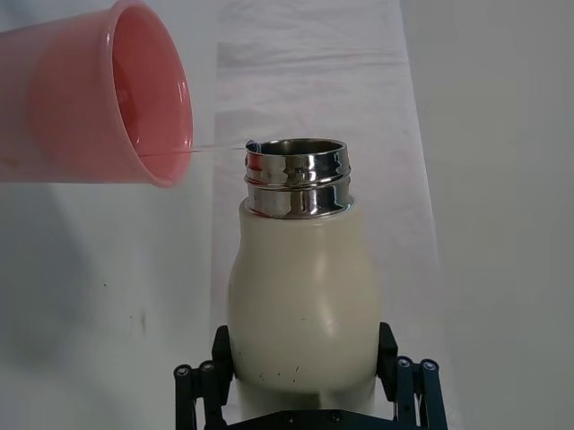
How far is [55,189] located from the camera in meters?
0.19

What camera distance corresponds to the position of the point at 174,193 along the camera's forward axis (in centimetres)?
34.6

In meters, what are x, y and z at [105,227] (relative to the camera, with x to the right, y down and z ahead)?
(-0.121, 0.004, 0.231)

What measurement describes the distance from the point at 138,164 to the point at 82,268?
124 mm

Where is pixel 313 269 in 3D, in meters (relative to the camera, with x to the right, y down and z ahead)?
(0.009, 0.019, 0.138)

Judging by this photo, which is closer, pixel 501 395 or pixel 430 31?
pixel 501 395

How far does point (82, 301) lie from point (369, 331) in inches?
6.44

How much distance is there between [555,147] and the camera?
30.20 inches

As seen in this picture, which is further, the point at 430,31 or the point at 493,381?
the point at 430,31

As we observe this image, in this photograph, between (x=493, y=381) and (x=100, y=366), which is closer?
(x=100, y=366)

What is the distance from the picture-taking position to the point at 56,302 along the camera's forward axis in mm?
184

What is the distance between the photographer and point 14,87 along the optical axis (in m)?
0.11

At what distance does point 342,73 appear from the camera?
581 millimetres

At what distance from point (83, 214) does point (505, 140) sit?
2.815 feet

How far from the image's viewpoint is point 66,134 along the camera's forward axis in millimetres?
111

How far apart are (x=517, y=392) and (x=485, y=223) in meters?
0.33

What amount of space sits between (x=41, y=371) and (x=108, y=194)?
4.39 inches

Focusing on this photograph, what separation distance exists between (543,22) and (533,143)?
289 mm

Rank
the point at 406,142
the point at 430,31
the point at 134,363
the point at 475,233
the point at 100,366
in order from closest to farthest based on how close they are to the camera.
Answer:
the point at 100,366, the point at 134,363, the point at 406,142, the point at 475,233, the point at 430,31

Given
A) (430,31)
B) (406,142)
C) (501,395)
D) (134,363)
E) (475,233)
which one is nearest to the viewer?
(134,363)

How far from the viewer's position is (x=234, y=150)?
0.56 meters

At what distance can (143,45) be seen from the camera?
0.464 feet

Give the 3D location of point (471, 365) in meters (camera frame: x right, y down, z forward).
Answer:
(0.349, 0.281, 0.675)
